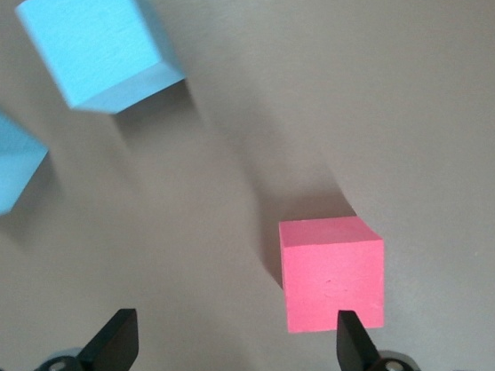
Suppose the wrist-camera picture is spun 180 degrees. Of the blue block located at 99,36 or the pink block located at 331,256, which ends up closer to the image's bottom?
the blue block

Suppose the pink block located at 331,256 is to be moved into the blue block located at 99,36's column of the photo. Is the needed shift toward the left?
yes

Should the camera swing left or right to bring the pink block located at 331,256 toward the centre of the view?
right

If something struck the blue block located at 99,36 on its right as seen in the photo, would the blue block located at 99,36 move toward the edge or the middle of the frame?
the edge

